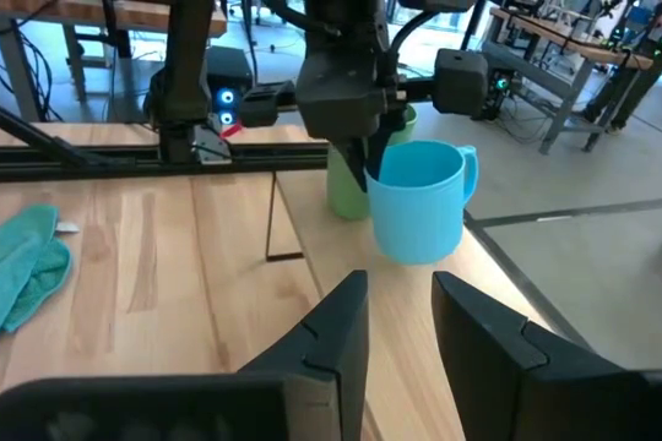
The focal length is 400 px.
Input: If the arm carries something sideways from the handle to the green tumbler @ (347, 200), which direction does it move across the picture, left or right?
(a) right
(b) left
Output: (b)
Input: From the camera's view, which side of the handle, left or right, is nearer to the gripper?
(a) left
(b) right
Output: (a)
